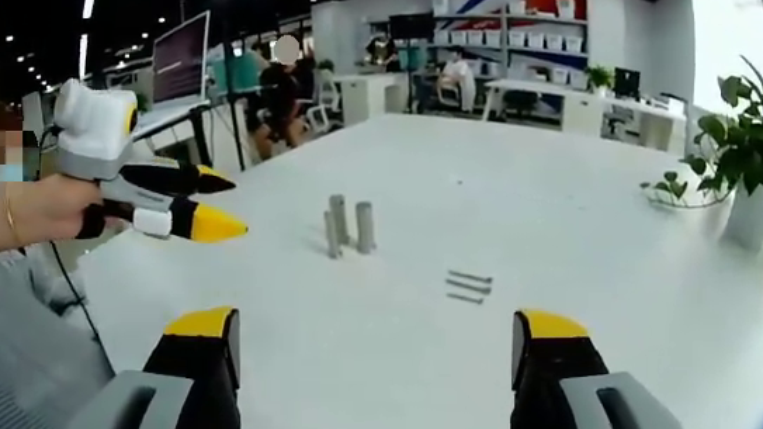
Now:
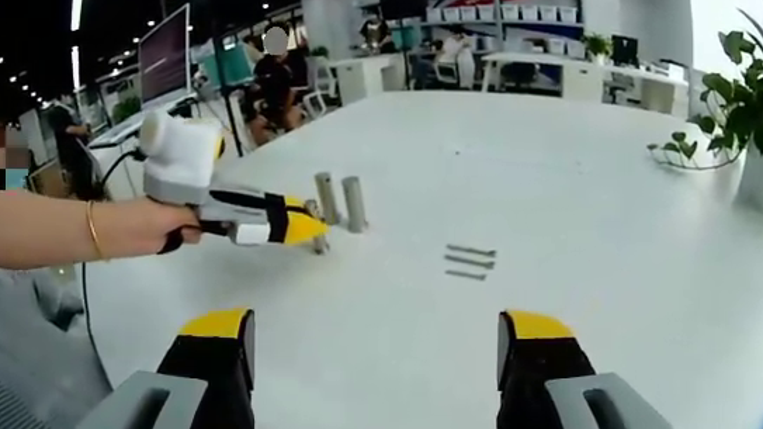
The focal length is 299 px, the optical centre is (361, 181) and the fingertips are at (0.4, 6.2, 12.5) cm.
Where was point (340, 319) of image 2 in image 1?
[348, 333]
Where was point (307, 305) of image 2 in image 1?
[315, 318]
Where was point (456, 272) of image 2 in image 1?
[456, 295]
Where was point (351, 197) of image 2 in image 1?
[363, 221]
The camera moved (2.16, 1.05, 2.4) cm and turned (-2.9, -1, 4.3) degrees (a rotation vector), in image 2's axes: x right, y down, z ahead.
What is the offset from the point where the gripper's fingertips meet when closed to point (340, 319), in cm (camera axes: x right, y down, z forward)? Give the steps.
Same point in image 1: (348, 333)
Lens distortion: too large to triangulate
Estimated depth ~ 23.3 cm
Right of the camera ~ -1.8 cm
Down from the camera ~ 11.7 cm
From the fingertips = (right, down, depth) - fingertips = (-1.8, 11.7, 23.3) - (0.4, 6.2, 12.5) = (-2.2, 5.5, 10.8) cm
Is that point where the fingertips would close? no
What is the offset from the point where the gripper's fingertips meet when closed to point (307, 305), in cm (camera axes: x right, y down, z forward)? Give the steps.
Same point in image 1: (315, 318)
Lens distortion: too large to triangulate
Estimated depth ~ 25.2 cm
Right of the camera ~ -5.0 cm
Down from the camera ~ 11.3 cm
From the fingertips = (right, down, depth) - fingertips = (-5.0, 11.3, 25.2) - (0.4, 6.2, 12.5) = (-5.4, 5.1, 12.7) cm
Is that point where the fingertips would close? no
